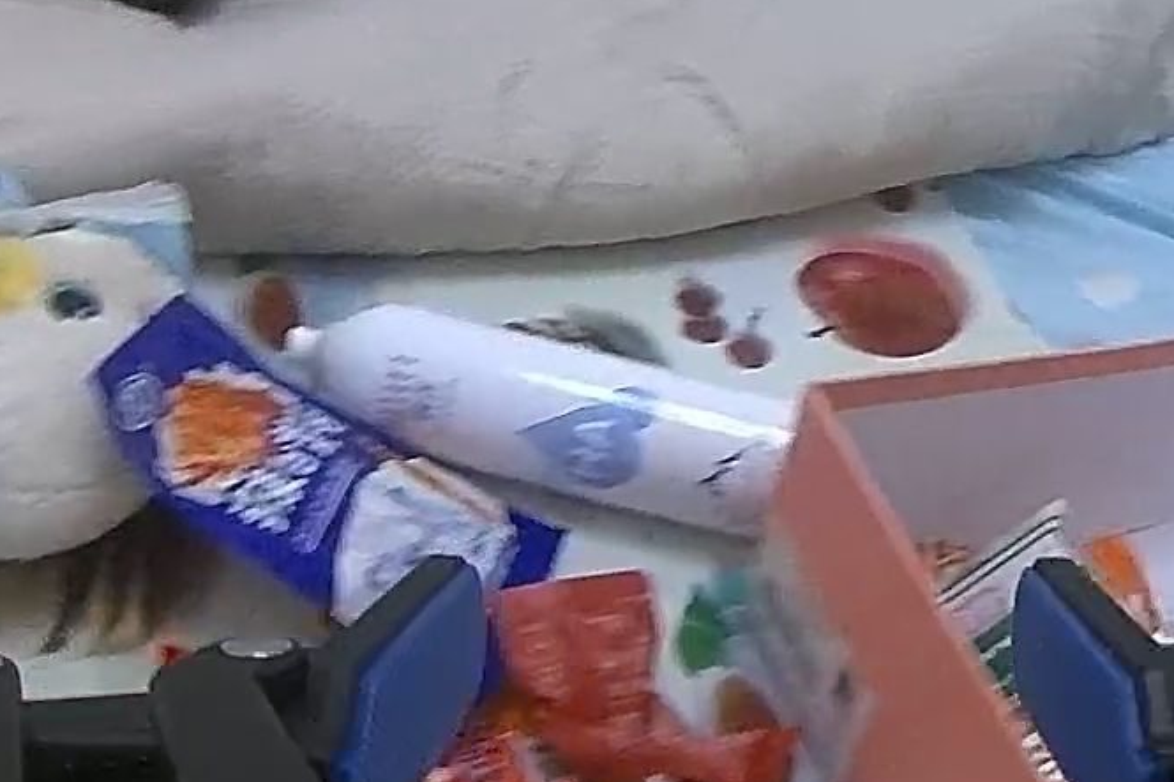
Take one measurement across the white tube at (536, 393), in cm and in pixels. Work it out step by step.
Real size: about 5.6 cm
Edge pixels: (514, 479), (550, 342)
Size in pixels = sqrt((550 - 514)^2 + (479 - 342)^2) = 142 px
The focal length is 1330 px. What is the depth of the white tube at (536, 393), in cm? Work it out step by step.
Distance from the camera = focal length * real size / size in pixels = 1330 * 5.6 / 142 = 52.5 cm
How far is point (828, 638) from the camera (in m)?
0.44
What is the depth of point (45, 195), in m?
0.51
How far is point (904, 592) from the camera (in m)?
0.39
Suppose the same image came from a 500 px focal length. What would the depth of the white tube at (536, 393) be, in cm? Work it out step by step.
Distance from the camera = focal length * real size / size in pixels = 500 * 5.6 / 142 = 19.7 cm
